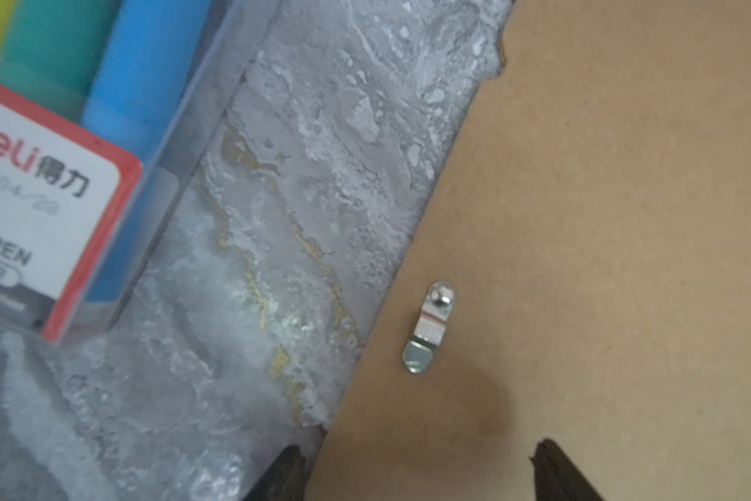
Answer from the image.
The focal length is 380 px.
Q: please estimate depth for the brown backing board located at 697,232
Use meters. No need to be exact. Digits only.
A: 0.12
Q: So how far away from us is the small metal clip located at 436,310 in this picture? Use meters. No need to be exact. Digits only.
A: 0.11
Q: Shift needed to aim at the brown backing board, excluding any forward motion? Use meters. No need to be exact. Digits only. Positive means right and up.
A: [+0.09, +0.04]
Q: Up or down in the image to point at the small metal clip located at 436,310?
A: up
